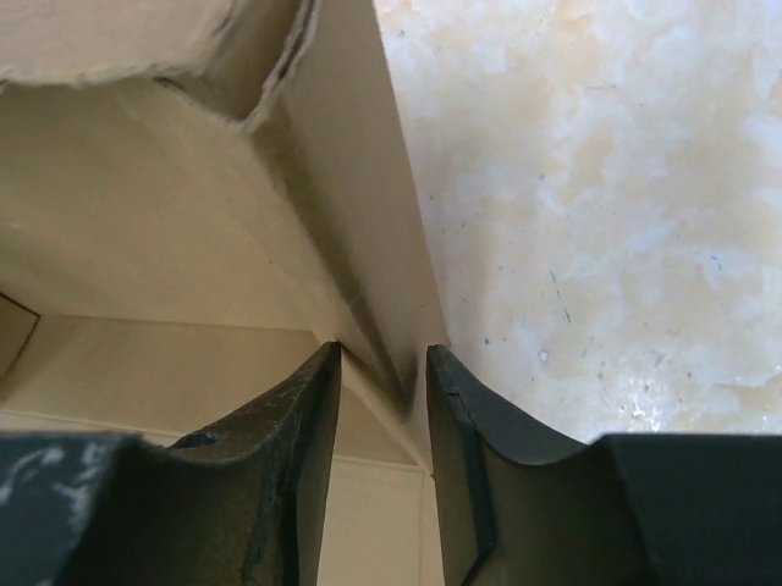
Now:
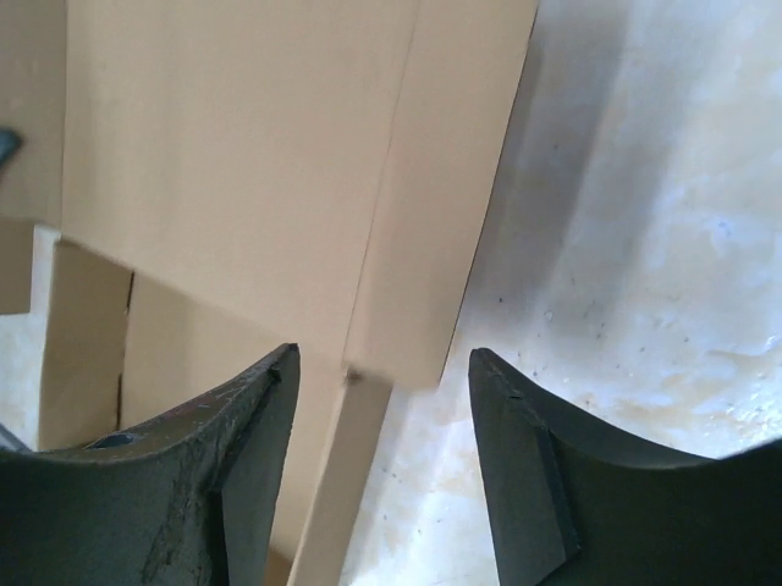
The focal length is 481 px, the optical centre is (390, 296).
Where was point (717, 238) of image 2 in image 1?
[710, 271]
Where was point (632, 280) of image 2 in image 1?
[630, 314]
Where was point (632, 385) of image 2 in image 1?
[639, 427]
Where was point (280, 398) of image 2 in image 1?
on the gripper
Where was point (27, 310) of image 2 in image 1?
out of view
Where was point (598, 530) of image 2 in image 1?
on the gripper
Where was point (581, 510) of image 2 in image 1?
on the gripper
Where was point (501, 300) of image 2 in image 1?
[488, 342]
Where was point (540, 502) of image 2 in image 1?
on the gripper
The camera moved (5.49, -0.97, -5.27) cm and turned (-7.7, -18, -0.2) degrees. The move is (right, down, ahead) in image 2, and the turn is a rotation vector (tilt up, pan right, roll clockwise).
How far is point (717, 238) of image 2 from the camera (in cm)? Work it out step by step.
Same point in image 1: (710, 271)
Lens distortion: small
With the camera's turn undone = (710, 271) rotated by (7.7, 18, 0.2) degrees = (1009, 186)
Parallax in x = 1009 - 717 = 292 px
Pixels from centre = 1009 - 390 = 619 px
Depth = (focal length * move right - pixels from centre * move ahead) / parallax = (481 * 5.49 - 619 * (-5.27)) / 292 = (2640.69 - (-3262.13)) / 292 = 5902.82 / 292 = 20.2 cm
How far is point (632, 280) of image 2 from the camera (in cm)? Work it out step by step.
Same point in image 1: (630, 314)
Lens distortion: small
With the camera's turn undone = (630, 314) rotated by (7.7, 18, 0.2) degrees = (865, 246)
Parallax in x = 865 - 632 = 233 px
Pixels from centre = 865 - 390 = 475 px
Depth = (focal length * move right - pixels from centre * move ahead) / parallax = (481 * 5.49 - 475 * (-5.27)) / 233 = (2640.69 - (-2503.25)) / 233 = 5143.94 / 233 = 22.1 cm
